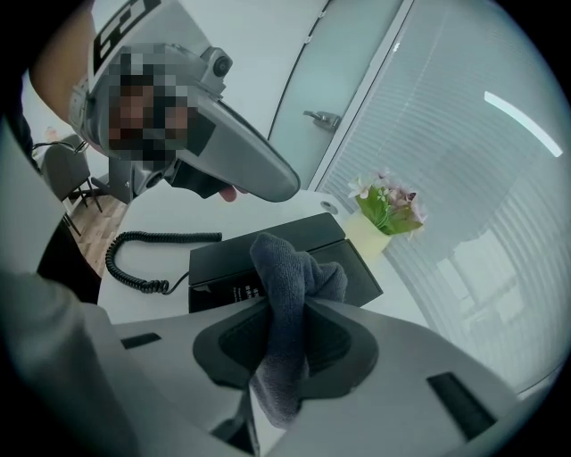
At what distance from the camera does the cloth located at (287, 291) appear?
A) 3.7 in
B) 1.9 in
A
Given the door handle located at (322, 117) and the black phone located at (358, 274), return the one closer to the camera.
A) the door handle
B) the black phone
B
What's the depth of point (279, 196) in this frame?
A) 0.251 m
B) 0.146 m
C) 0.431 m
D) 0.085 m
D
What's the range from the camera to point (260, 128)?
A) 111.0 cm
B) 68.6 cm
A
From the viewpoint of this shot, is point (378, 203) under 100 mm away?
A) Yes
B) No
B
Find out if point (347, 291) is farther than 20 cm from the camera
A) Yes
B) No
B
